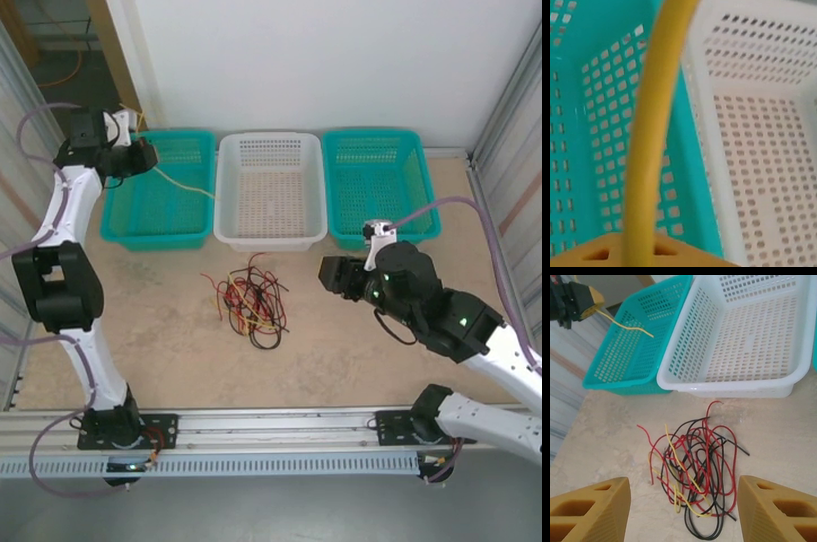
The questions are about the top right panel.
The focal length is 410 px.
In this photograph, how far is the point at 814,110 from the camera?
486 millimetres

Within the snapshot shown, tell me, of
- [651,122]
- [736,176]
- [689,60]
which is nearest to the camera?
[651,122]

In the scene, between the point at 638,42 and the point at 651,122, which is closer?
the point at 651,122

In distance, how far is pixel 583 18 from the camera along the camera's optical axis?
0.997 feet

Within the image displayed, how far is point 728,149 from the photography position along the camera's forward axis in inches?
16.11

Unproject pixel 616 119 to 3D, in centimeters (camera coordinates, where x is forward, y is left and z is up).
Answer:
(30.4, 5.0, 1.0)

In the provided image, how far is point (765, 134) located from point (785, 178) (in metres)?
0.048

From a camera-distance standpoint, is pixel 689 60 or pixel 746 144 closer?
pixel 689 60

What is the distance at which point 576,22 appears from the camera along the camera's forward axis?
0.308 meters

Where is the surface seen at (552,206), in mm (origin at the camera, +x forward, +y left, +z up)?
(298, 97, -54)

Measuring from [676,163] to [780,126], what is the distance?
23.1cm

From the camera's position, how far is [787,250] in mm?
418

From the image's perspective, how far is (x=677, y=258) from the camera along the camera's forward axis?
0.079 m

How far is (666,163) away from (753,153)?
182 millimetres

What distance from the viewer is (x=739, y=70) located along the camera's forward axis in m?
0.421

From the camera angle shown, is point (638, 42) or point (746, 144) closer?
point (638, 42)

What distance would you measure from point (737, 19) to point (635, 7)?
100mm

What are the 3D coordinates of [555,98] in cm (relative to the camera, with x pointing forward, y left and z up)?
(32.4, 10.4, 2.8)

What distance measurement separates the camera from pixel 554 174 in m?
0.306

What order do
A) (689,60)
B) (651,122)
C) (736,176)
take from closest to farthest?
(651,122) → (689,60) → (736,176)

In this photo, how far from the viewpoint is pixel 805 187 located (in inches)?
18.05

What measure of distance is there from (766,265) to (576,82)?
9.31 inches

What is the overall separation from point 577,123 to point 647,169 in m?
0.292
